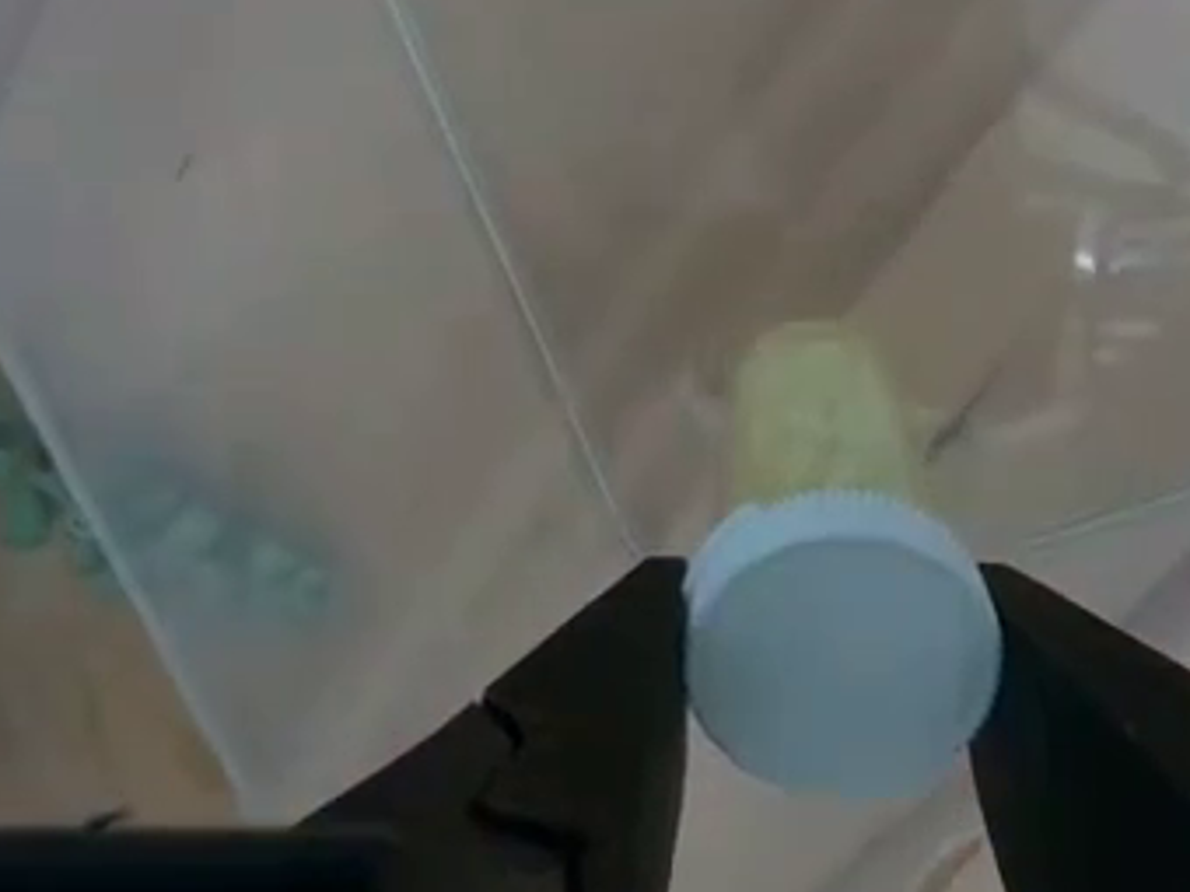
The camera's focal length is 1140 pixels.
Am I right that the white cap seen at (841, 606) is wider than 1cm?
Yes.
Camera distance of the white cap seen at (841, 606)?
9.1cm.
